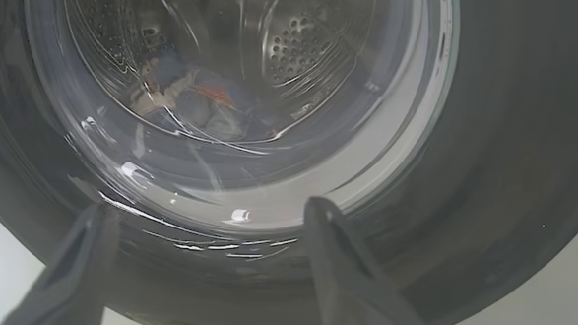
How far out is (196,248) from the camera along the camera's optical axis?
42.1 cm

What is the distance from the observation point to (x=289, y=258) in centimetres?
42.8

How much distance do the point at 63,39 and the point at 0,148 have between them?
0.105m

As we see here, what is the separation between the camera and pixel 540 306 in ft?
2.899

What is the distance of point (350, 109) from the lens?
45.4 cm

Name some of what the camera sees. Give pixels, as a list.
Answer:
- clothes (195, 101)

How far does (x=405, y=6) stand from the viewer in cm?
39.8

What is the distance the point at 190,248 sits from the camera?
16.56 inches

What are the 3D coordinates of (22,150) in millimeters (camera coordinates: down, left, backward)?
(-10, 221, -373)

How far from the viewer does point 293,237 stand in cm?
42.2

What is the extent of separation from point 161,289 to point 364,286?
364 mm

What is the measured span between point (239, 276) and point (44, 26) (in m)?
0.272

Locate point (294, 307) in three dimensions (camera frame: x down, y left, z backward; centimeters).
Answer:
(12.5, -0.4, -41.2)

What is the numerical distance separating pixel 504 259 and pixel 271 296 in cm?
18.6

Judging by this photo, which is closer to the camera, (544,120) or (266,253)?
(544,120)

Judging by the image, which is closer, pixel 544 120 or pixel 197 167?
pixel 544 120

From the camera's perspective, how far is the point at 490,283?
0.339 m

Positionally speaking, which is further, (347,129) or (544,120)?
(347,129)
